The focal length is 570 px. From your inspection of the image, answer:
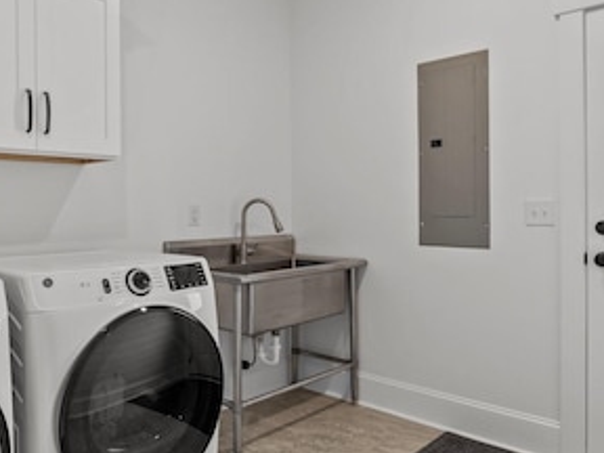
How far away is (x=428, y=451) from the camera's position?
2631 mm

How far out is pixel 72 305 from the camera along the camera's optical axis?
1.55 meters

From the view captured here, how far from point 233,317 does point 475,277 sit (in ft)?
3.76

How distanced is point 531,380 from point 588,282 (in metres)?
0.50

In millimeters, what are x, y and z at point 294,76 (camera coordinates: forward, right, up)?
(3438, -61, 919)

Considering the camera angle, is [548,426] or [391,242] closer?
[548,426]

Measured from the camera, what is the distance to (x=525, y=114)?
2595mm

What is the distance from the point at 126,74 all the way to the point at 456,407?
2218 millimetres

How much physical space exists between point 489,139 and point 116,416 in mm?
1998

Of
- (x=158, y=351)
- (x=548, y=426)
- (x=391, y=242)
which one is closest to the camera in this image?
(x=158, y=351)

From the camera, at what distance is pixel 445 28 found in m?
2.80

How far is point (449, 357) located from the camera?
2875 millimetres

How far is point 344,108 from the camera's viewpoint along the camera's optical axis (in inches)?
126

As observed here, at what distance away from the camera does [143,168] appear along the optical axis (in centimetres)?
263

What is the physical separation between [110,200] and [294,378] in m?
1.57

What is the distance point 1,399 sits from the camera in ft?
4.57

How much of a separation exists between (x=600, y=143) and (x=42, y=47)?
218 centimetres

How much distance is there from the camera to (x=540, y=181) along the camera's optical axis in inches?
101

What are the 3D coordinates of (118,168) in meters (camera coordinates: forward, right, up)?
(2.52, -0.85, 0.27)

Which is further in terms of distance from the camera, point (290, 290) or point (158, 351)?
point (290, 290)

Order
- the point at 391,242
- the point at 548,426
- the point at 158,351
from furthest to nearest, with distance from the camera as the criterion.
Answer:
1. the point at 391,242
2. the point at 548,426
3. the point at 158,351

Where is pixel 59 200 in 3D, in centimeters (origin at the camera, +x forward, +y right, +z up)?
(231, -103, 11)

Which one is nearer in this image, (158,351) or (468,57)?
(158,351)
